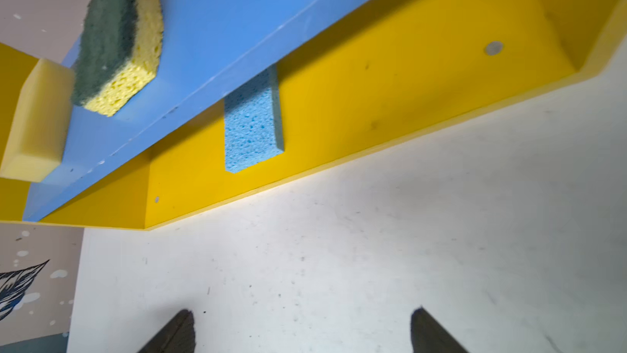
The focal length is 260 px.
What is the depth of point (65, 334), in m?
0.550
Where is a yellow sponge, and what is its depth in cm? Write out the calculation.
Position in the image: (37, 137)
Endpoints: (26, 180), (57, 63)
Apparent size = √((57 - 26)² + (180 - 63)²) = 121 px
Actual size ≈ 11.3 cm
Distance from the camera = focal length · actual size / apparent size = 260 · 11.3 / 121 = 24.3 cm
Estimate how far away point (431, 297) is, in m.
0.175
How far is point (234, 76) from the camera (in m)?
0.119
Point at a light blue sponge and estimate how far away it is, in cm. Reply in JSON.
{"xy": [254, 134], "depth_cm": 27.3}
